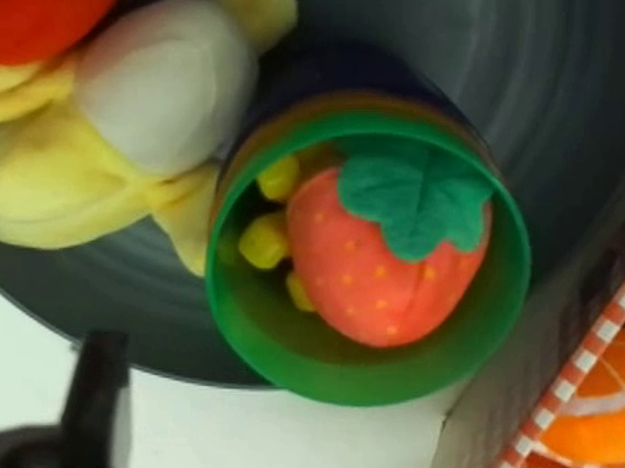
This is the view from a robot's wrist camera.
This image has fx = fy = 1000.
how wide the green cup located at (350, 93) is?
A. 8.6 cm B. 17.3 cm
A. 8.6 cm
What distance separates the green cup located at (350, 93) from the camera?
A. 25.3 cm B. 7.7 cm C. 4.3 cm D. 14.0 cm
A. 25.3 cm
